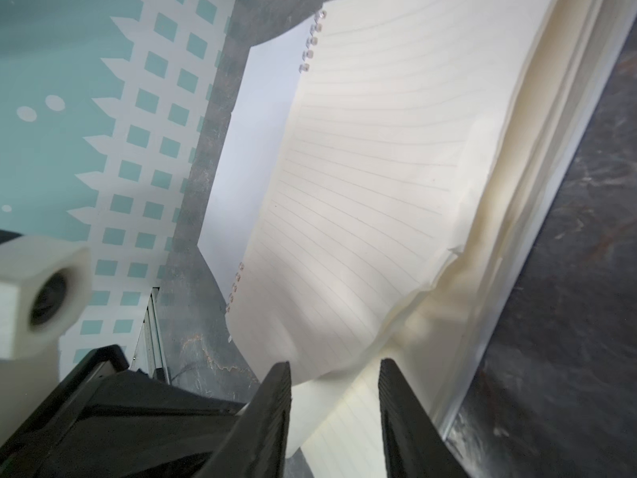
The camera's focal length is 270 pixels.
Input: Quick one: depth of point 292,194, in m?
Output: 0.200 m
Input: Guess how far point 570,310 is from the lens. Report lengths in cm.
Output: 8.0 cm
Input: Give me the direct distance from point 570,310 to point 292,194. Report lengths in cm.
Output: 16.3 cm
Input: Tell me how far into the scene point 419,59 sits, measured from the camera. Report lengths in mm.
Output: 123 mm
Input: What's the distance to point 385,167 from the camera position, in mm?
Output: 130 mm
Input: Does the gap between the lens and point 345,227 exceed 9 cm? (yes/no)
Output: Yes
